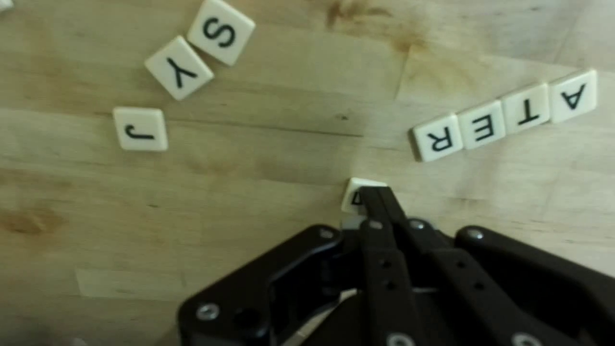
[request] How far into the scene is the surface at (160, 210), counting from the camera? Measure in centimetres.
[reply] About 17.6 cm.
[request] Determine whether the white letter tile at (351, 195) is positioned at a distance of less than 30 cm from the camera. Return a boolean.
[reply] True
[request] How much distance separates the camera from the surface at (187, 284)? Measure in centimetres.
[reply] About 20.6 cm.
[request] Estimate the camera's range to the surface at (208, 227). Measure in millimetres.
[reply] About 183 mm.
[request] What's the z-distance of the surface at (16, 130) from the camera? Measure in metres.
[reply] About 0.150 m.
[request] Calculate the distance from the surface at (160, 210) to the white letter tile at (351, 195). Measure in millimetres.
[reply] About 96 mm.
